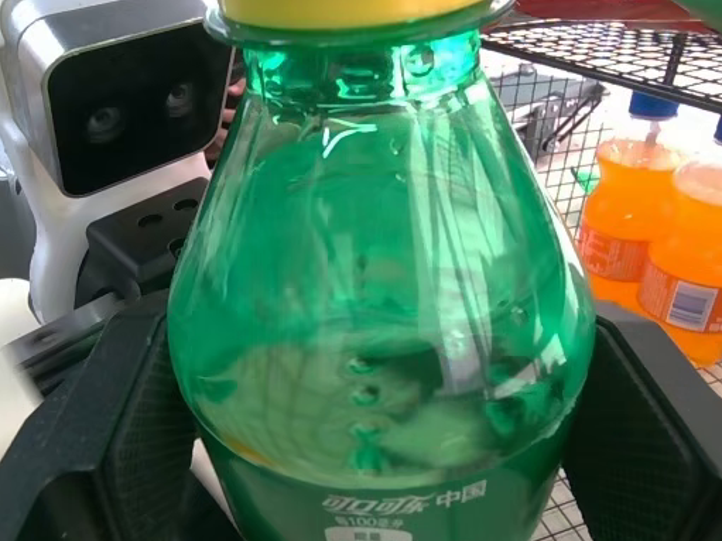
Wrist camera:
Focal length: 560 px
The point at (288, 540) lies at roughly 2.8 inches from the camera.
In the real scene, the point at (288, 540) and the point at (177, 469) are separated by 0.7 inches, point to point.
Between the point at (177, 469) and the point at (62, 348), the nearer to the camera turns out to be the point at (177, 469).
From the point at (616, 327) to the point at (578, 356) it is 0.4 inches.
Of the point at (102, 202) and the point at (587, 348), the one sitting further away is the point at (102, 202).
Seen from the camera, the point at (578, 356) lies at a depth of 2.7 inches.
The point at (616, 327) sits 3.0 inches from the camera.
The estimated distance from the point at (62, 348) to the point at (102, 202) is 1.4 inches.
